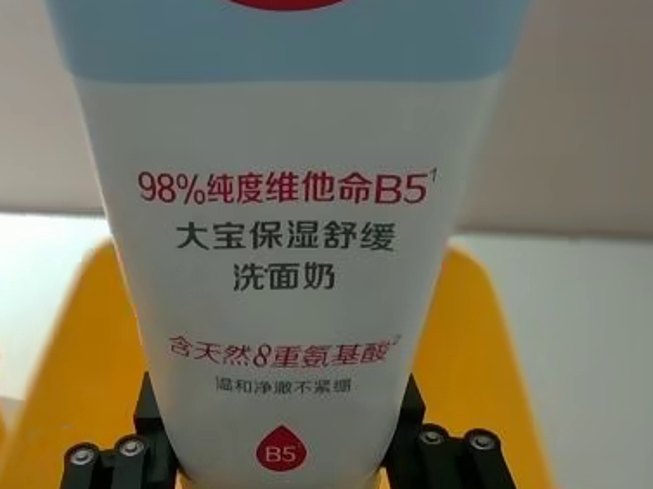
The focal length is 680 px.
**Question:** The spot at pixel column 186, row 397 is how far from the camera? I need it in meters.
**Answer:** 0.129 meters.

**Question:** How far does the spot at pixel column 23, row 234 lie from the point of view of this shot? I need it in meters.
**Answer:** 0.513 meters.

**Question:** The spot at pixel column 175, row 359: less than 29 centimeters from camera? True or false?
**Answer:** True.

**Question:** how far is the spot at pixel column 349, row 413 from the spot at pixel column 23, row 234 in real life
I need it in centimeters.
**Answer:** 45.1 centimeters.

